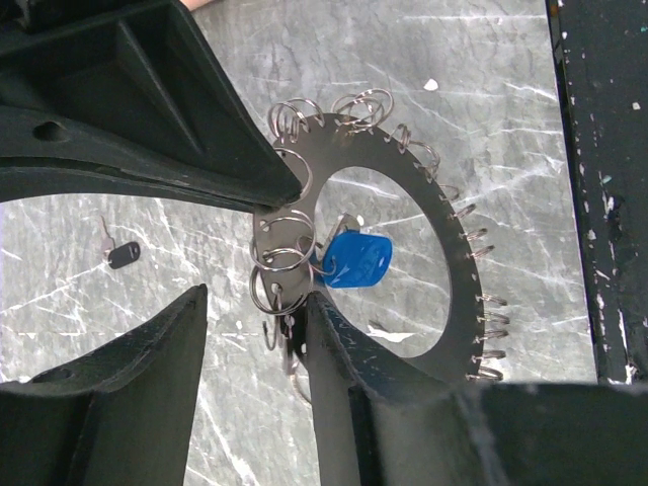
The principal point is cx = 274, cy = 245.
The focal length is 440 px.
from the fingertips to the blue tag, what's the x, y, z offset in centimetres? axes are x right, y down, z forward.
[3.8, -1.2, 2.0]

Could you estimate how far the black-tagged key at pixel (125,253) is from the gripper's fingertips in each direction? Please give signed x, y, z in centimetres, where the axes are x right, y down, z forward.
[-15.8, -0.9, 33.1]

